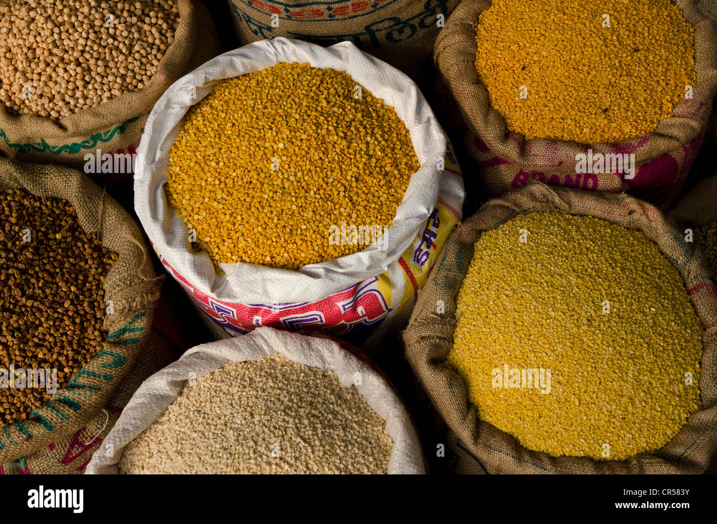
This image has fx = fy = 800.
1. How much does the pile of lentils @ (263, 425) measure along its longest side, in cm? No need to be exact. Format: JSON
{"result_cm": 35}
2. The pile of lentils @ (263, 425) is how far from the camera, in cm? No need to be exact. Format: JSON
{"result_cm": 108}
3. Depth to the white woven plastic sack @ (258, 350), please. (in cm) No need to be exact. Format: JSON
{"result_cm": 117}
